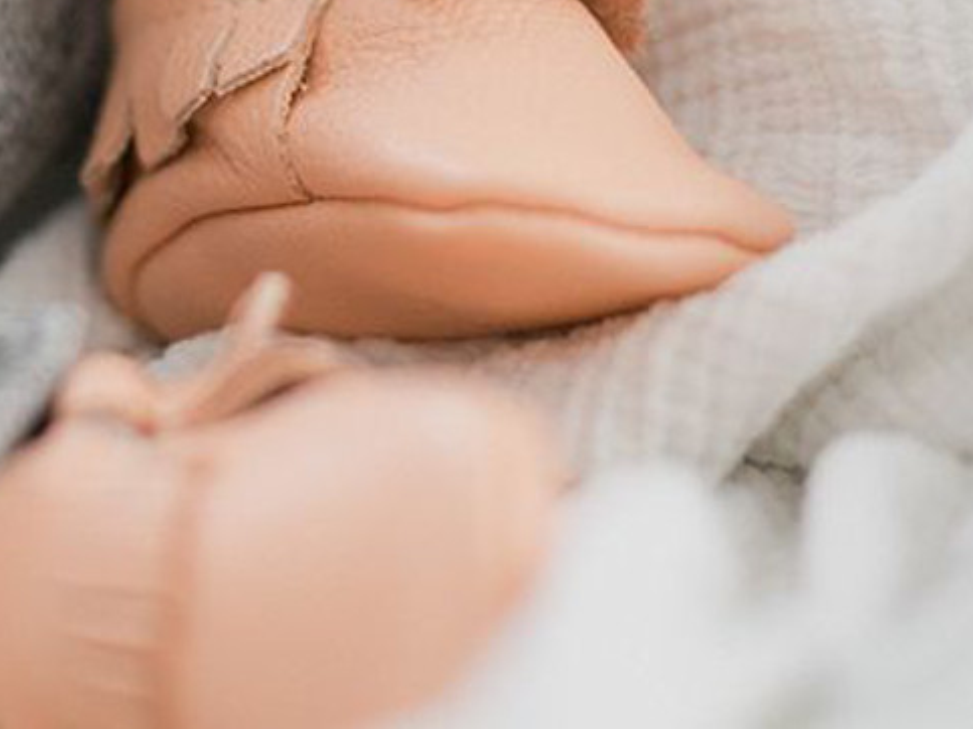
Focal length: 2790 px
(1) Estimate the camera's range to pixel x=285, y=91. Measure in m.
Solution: About 0.436 meters
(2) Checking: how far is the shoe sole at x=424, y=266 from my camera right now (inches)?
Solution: About 16.3 inches
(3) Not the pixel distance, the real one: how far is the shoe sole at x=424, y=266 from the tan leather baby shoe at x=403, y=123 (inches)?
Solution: About 0.9 inches
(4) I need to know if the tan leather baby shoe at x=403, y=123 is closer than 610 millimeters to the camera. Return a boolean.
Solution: True
